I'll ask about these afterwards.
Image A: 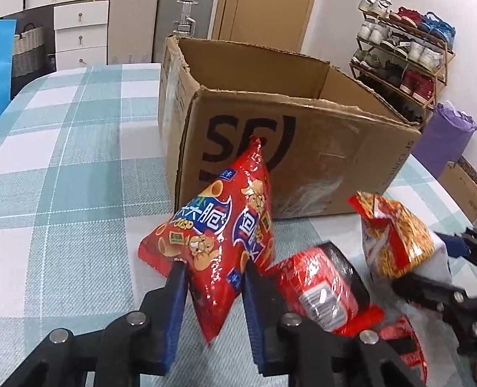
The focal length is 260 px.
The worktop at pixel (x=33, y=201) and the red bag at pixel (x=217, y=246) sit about 222 millimeters from each other.
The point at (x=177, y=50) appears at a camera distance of 213 millimeters.
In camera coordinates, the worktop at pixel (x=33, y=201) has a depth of 208 millimeters.
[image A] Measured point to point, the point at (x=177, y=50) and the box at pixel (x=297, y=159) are 149 millimeters apart.
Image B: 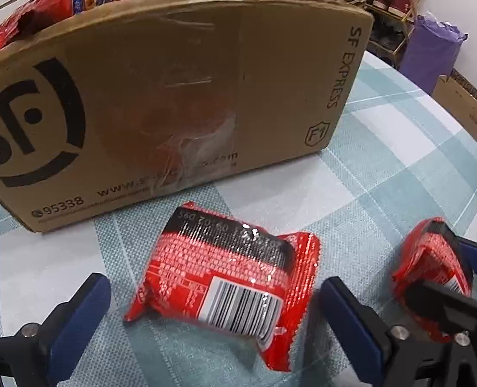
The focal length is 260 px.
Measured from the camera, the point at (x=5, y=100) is 72 millimeters away.
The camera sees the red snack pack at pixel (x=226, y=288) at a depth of 111 millimeters.
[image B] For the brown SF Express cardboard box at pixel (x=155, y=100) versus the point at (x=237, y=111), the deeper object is the point at (x=237, y=111).
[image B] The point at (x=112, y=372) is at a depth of 107 millimeters.
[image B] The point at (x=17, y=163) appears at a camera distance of 99 millimeters.
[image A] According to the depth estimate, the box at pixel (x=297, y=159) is 208 millimeters from the camera.
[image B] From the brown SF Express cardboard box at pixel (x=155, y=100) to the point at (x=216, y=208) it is 91 millimeters.
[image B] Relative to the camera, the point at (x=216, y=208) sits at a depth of 182 millimeters.
